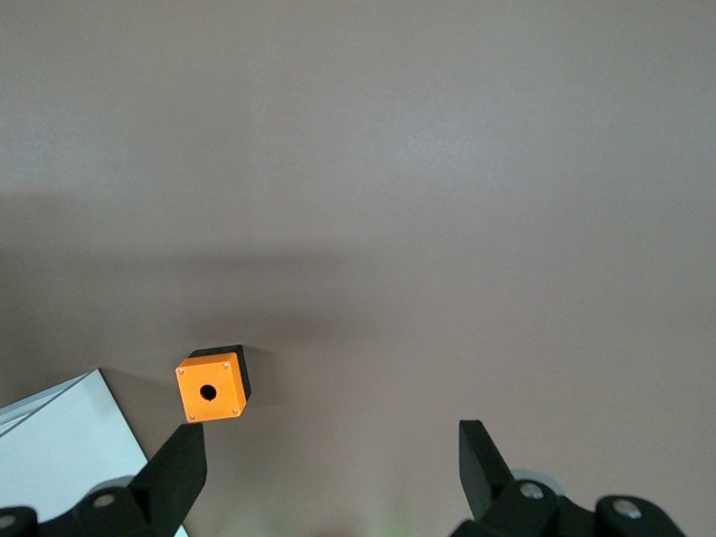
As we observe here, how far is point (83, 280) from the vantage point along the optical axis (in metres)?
0.594

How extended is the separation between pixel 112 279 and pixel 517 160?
0.572 m

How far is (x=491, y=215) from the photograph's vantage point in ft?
1.907

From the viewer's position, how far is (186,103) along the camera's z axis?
1.809 feet

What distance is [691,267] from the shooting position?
597 mm

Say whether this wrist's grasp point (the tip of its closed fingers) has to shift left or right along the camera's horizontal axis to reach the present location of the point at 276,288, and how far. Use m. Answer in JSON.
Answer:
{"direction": "left", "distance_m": 0.105}

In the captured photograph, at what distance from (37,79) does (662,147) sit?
32.00 inches

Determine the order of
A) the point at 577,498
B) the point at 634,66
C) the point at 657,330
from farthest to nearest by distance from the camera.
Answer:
the point at 577,498 → the point at 657,330 → the point at 634,66

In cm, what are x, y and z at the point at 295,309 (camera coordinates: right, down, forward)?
(-9.0, 5.4, 60.5)

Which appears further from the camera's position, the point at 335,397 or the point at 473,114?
the point at 335,397

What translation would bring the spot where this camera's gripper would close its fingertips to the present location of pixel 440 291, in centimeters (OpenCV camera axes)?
(12.1, -3.0, 43.7)

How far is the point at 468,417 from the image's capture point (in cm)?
63.9

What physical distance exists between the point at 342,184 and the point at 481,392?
14.12 inches

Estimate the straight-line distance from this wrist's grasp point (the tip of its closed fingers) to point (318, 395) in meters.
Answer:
0.484

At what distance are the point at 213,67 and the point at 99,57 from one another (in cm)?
14.4

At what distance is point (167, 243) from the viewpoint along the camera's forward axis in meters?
0.586

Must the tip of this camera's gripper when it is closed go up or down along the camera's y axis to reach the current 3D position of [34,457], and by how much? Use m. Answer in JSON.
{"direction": "down", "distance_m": 0.142}

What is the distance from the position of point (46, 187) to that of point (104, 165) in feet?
0.281

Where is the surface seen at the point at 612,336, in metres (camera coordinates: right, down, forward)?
(0.361, 0.095, 0.616)

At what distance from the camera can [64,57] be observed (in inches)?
21.25

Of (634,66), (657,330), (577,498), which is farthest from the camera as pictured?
(577,498)

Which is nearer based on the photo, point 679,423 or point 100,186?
point 100,186

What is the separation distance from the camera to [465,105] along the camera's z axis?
55.4cm

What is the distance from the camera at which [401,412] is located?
63.6cm

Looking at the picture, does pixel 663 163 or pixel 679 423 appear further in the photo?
pixel 679 423

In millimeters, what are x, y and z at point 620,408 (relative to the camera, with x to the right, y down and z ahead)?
(386, 206, 637)

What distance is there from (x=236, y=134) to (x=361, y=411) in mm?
422
